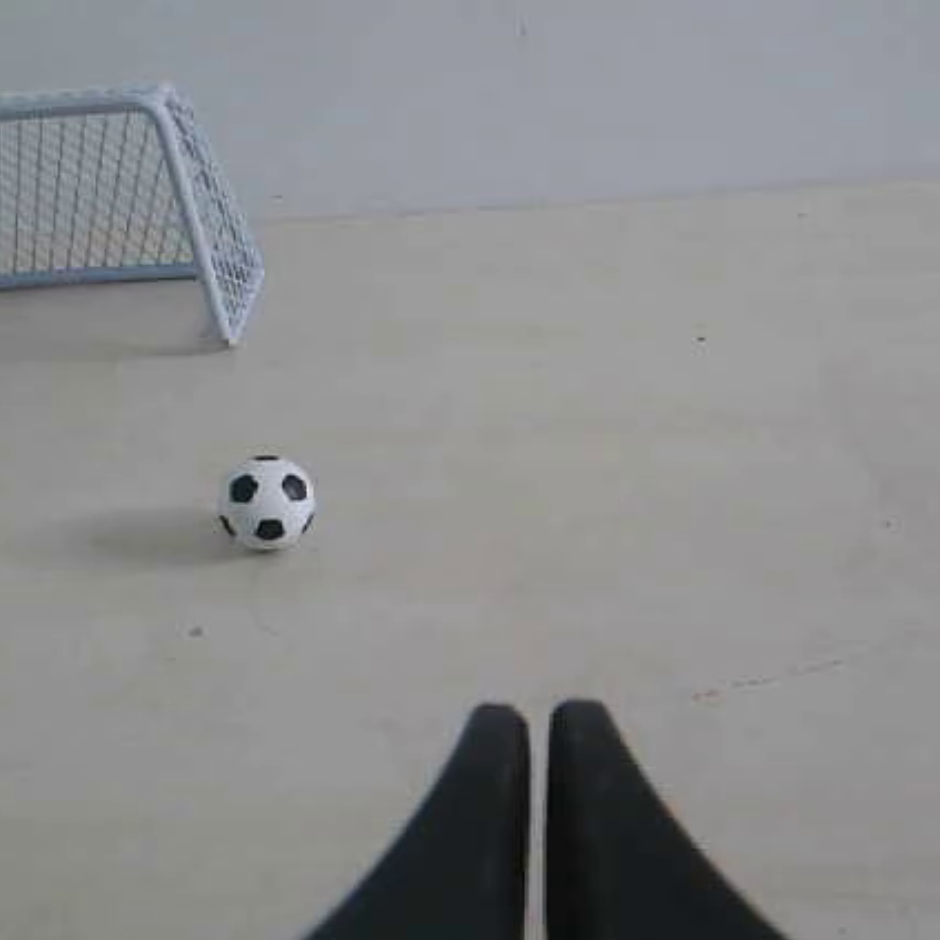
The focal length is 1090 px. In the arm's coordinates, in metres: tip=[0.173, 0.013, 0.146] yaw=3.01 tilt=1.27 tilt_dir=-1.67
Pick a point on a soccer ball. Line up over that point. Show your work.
Soccer ball: pixel (270, 501)
Where the gripper would land: below the picture
Error right in the picture ~ -0.110 m
Error up in the picture ~ 0.238 m
Picture right, in the arm's axes = (cos(yaw), sin(yaw)) = (cos(3.01), sin(3.01)) = (-0.991, 0.131)
Picture up, in the arm's axes = (-sin(yaw), cos(yaw)) = (-0.131, -0.991)
Move = error right * picture right + error up * picture up = -0.110 * (-0.991, 0.131) + 0.238 * (-0.131, -0.991) = (0.078, -0.250) m
Target = tip + move = (0.173, 0.013) + (0.078, -0.250) = (0.251, -0.237) m
Length of the move = sqrt(0.078**2 + (-0.250)**2) = 0.262 m
Lined up before moving (within 0.02 m)? 0.262 >= 0.02, so no
